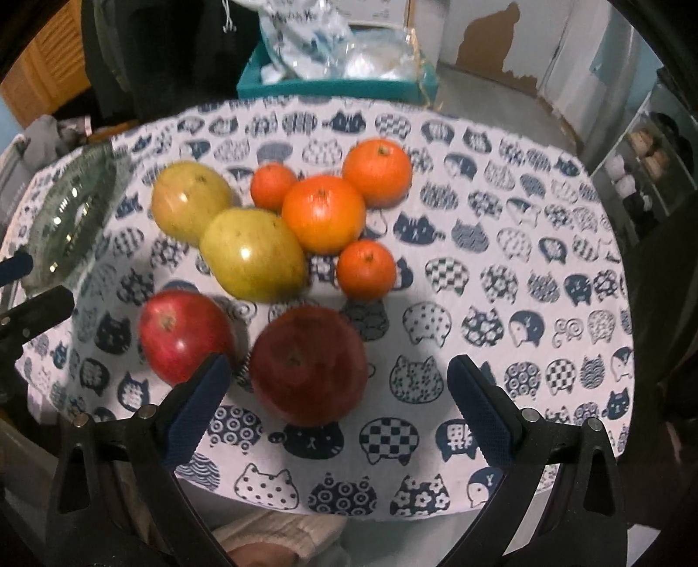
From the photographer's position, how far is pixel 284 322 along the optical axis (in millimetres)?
143

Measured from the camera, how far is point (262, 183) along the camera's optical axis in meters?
0.209

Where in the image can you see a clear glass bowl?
(72, 214)

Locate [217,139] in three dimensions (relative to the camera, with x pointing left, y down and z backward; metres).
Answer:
(0.143, -0.171, -0.267)

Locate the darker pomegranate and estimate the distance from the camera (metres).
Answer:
(310,364), 0.127 metres

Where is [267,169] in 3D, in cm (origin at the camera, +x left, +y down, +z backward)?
(5.9, -9.6, -20.9)

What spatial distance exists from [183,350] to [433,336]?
0.574 feet

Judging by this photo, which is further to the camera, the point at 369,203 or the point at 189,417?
the point at 369,203

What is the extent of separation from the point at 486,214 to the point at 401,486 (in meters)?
0.254

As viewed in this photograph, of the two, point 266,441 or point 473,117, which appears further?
point 473,117

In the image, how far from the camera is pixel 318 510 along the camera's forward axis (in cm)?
12.4

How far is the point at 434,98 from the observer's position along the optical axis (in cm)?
37.1

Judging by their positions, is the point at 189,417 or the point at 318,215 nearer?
the point at 189,417

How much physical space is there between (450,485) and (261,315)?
191 millimetres

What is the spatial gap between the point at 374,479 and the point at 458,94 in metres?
1.404

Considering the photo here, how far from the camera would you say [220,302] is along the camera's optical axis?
207mm

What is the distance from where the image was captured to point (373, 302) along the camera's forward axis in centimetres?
21.0

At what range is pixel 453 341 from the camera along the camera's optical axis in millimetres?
195

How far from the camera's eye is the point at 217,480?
0.433 ft
